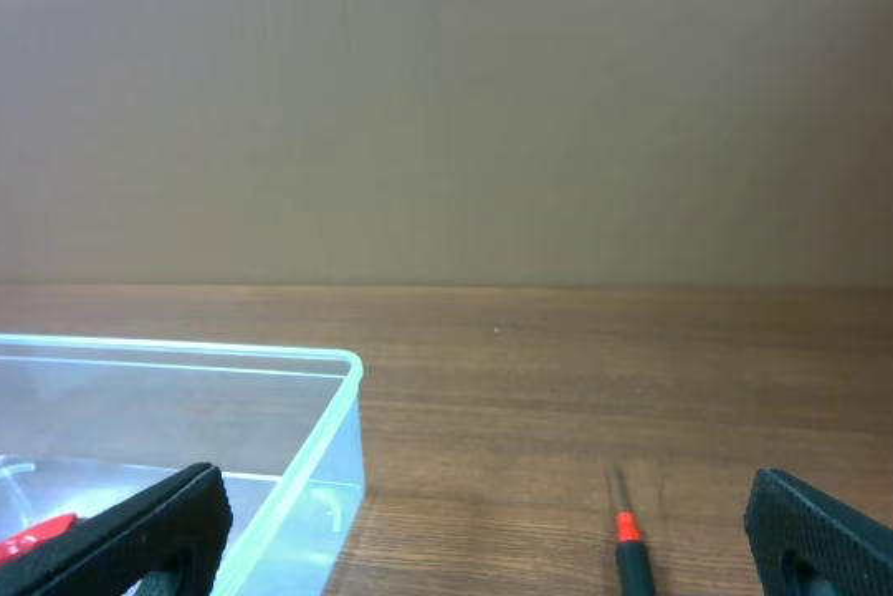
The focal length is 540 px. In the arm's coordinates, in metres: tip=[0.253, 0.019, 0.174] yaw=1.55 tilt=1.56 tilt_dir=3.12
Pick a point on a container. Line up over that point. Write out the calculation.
Container: at (95, 413)
Going straight down, the gripper lands: below the image
Error right in the image ≈ -0.274 m
Error up in the image ≈ 0.220 m
Image right, in the arm's axes = (cos(yaw), sin(yaw)) = (cos(1.55), sin(1.55)) = (0.021, 1.000)
Image up, in the arm's axes = (-sin(yaw), cos(yaw)) = (-1.000, 0.021)
Move = error right · image right + error up · image up = -0.274 · (0.021, 1.000) + 0.220 · (-1.000, 0.021) = (-0.226, -0.269) m
Target = tip + move = (0.253, 0.019) + (-0.226, -0.269) = (0.027, -0.250) m
Distance to move = √((-0.226)² + (-0.269)²) = 0.351 m
Lined up already (within 0.02 m)? 0.351 ≥ 0.02, so no
